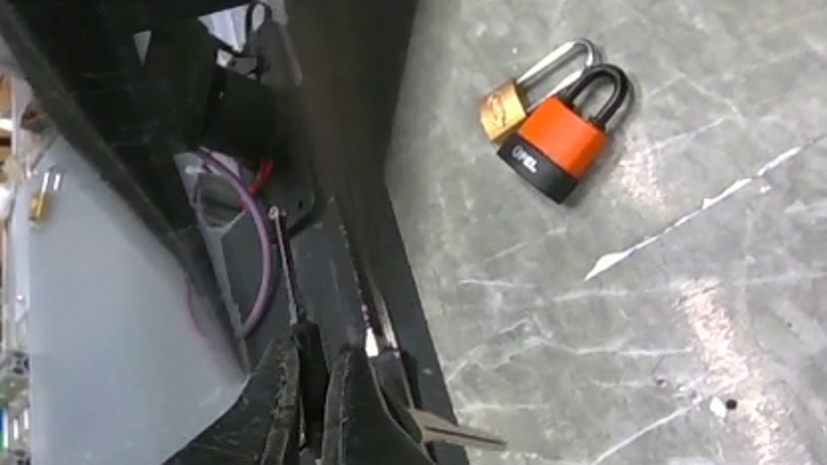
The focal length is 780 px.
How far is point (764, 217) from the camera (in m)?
0.34
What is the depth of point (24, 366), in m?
0.89
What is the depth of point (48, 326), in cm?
87.0
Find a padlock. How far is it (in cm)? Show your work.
Position in the image: (557, 144)
Endpoints: (527, 181), (613, 66)
Size in pixels = sqrt((613 - 527)^2 + (181 - 66)^2) = 144 px
Actual size ≈ 7.2 cm
Depth = focal length * actual size / size in pixels = 780 * 7.2 / 144 = 39.0 cm
